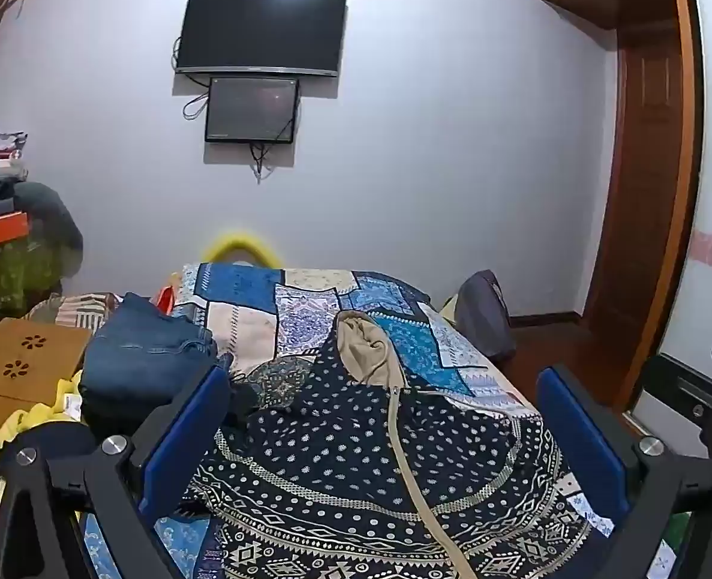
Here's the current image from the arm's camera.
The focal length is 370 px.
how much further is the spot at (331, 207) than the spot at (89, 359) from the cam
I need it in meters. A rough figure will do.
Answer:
~1.2 m
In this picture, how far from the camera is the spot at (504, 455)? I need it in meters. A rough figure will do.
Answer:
~0.5 m
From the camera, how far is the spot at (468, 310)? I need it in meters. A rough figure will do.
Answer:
~1.8 m
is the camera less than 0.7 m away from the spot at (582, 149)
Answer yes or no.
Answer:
no
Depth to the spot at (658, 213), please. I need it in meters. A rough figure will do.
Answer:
~1.5 m
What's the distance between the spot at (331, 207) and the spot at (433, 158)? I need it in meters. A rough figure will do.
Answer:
~0.5 m
